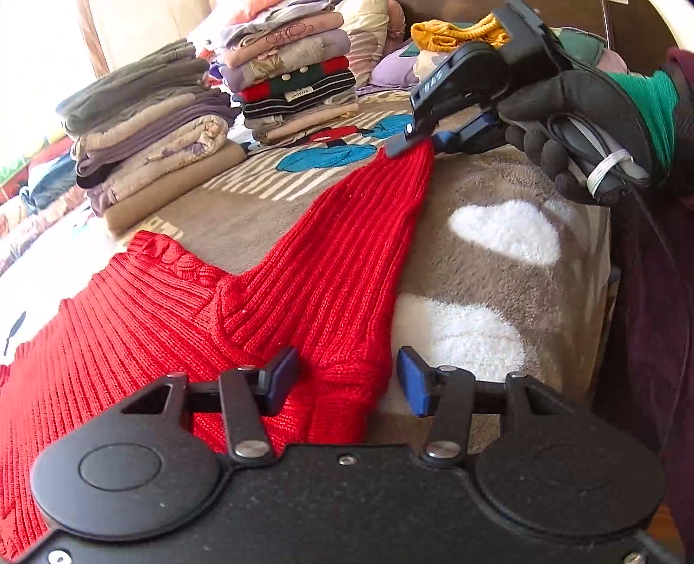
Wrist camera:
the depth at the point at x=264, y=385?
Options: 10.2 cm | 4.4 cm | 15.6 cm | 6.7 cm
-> 10.2 cm
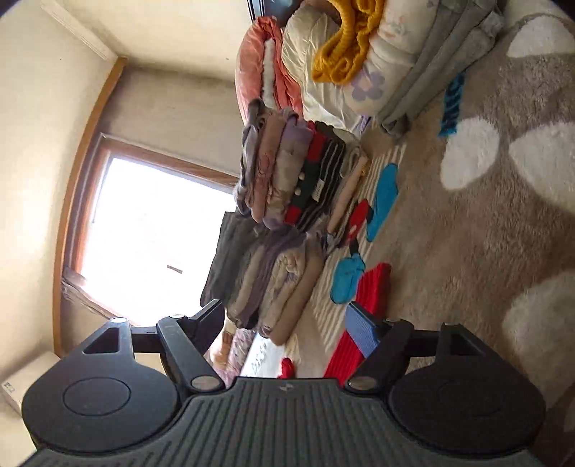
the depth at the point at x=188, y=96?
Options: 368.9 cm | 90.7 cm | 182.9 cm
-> 182.9 cm
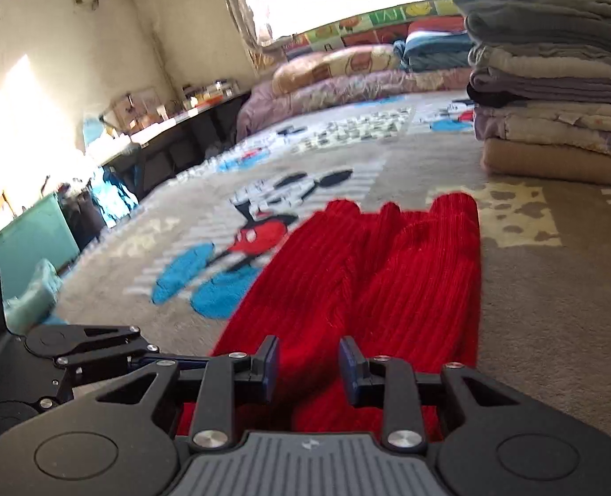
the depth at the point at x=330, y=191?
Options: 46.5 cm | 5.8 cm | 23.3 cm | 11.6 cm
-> 46.5 cm
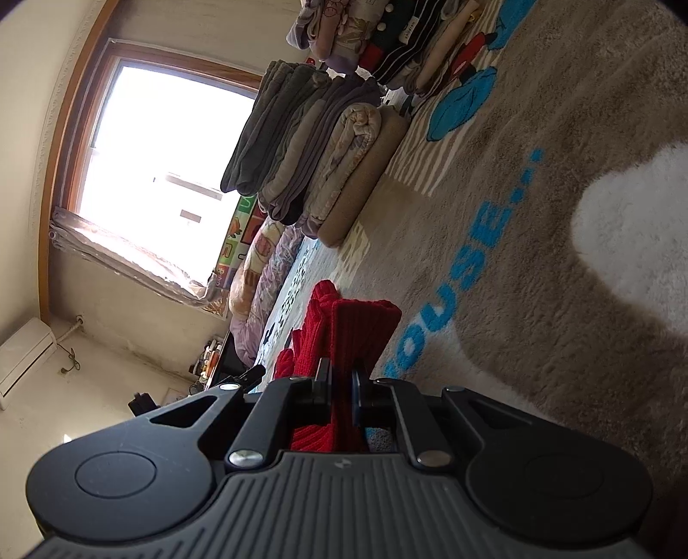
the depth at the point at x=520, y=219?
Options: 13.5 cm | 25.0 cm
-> 13.5 cm
